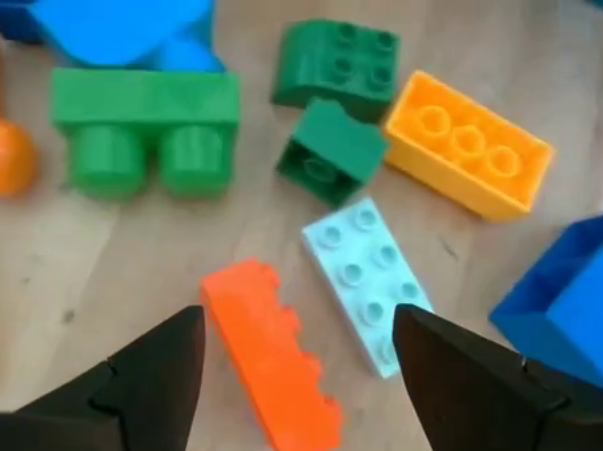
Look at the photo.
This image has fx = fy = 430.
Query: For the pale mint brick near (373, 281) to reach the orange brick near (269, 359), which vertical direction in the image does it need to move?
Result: down
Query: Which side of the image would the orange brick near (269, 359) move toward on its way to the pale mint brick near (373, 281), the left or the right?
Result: right
